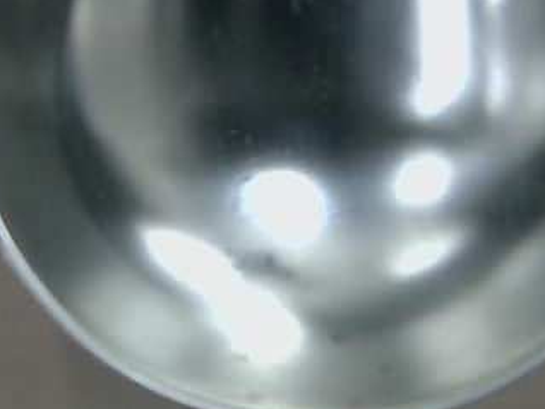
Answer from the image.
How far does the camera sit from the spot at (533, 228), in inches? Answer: 5.8 in
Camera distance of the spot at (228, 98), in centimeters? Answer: 14.4 cm
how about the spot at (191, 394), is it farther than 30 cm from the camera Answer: Nope
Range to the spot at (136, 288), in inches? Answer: 5.5 in
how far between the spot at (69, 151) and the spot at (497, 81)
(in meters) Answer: 0.081 m
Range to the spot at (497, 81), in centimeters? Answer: 14.8 cm
